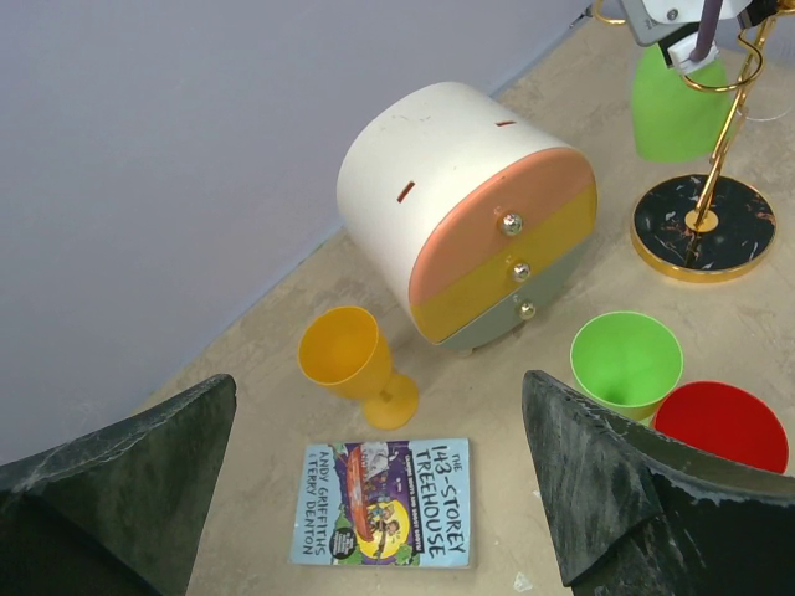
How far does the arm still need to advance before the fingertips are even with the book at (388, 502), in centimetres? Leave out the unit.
11.1
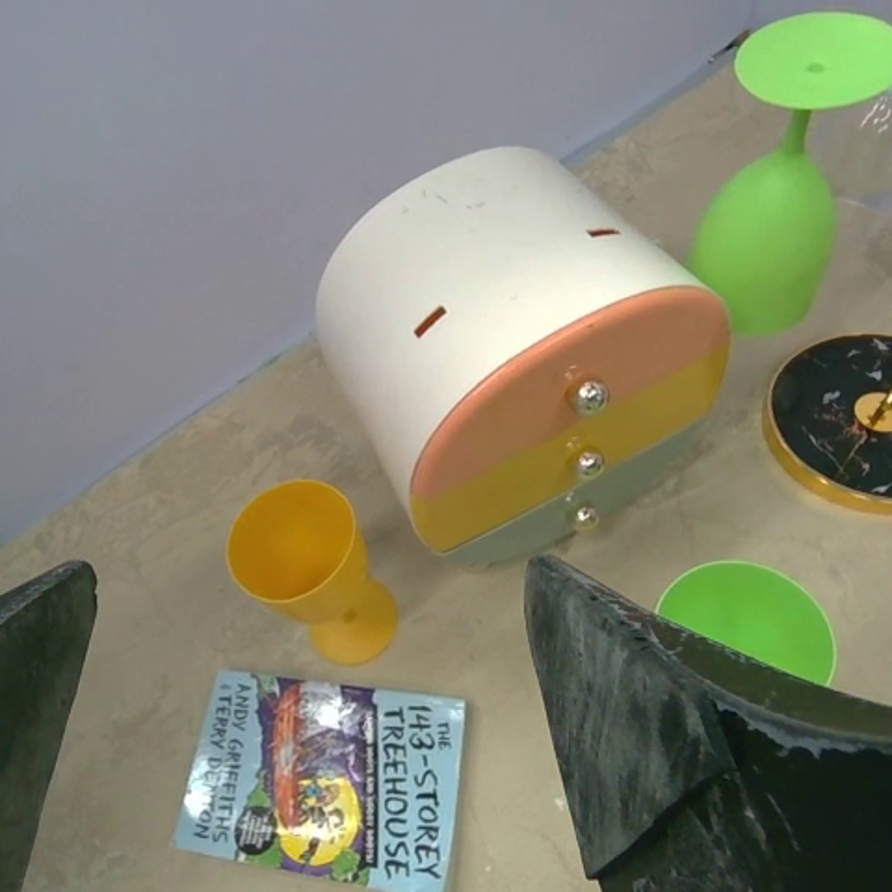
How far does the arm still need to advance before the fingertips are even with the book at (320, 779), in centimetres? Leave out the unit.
9.3
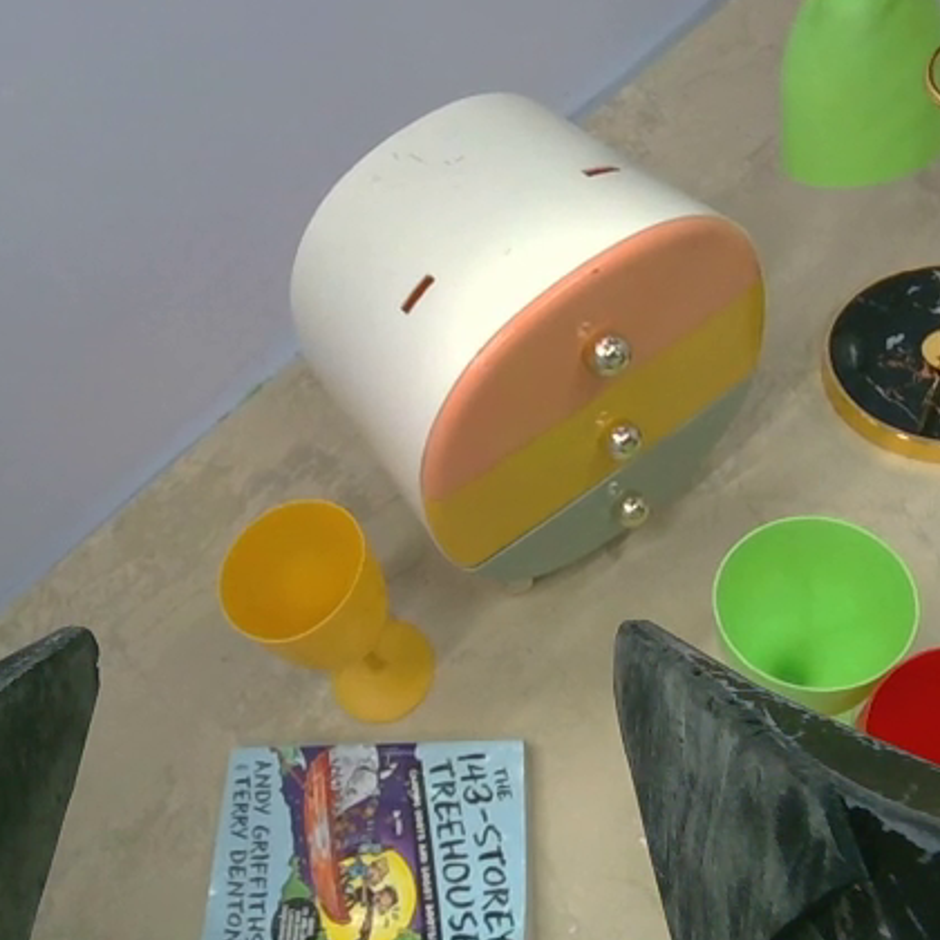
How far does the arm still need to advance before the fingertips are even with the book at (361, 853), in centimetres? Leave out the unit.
11.4
